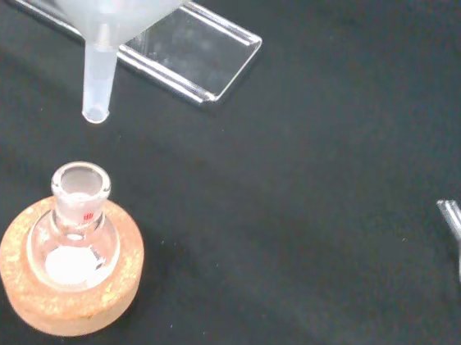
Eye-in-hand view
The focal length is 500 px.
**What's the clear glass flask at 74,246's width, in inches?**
1.7 inches.

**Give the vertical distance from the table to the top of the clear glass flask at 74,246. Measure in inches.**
3.6 inches.

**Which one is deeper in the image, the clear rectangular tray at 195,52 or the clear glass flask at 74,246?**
The clear rectangular tray.

